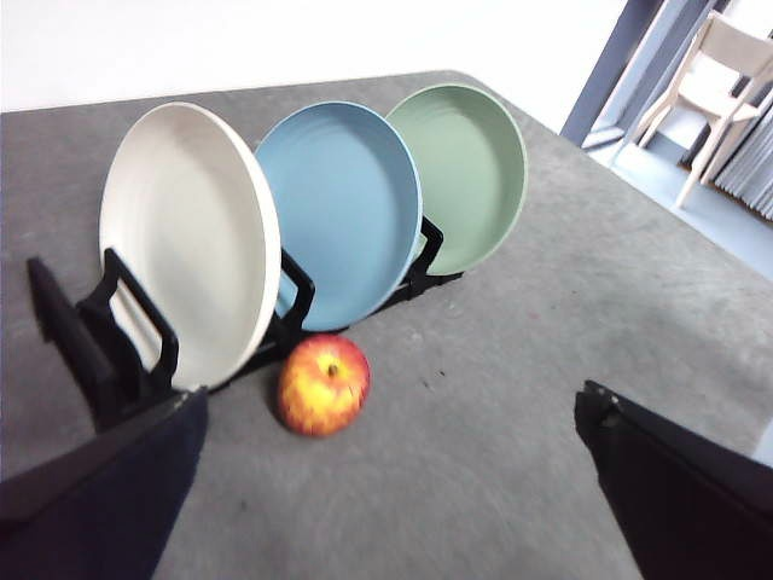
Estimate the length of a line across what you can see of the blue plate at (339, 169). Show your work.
True size ≈ 19.3 cm
Edges: (320, 104), (376, 308)
Size in the image = √((376 - 320)² + (308 - 104)²) = 212 px
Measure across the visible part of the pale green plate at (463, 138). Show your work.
True size ≈ 18.7 cm
Edges: (443, 85), (488, 254)
Size in the image = √((488 - 443)² + (254 - 85)²) = 175 px
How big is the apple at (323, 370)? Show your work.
True size ≈ 7.7 cm
Edges: (323, 335), (323, 435)
Size in the image = 435 - 335 = 100 px
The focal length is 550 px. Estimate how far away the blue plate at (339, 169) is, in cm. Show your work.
Distance from the camera = focal length · true size / size in the image = 550 · 19.3 / 212 = 50.1 cm
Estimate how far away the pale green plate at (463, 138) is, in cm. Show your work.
Distance from the camera = focal length · true size / size in the image = 550 · 18.7 / 175 = 58.8 cm
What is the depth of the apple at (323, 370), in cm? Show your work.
Distance from the camera = focal length · true size / size in the image = 550 · 7.7 / 100 = 42.4 cm
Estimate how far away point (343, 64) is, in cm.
93.7
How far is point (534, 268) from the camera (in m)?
0.704
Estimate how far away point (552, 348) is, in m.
0.604
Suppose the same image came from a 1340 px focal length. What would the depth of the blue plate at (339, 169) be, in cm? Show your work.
Distance from the camera = focal length · true size / size in the image = 1340 · 19.3 / 212 = 122.0 cm
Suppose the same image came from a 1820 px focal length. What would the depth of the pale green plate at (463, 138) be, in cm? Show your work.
Distance from the camera = focal length · true size / size in the image = 1820 · 18.7 / 175 = 194.5 cm
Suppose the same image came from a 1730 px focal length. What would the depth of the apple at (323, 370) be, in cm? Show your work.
Distance from the camera = focal length · true size / size in the image = 1730 · 7.7 / 100 = 133.2 cm
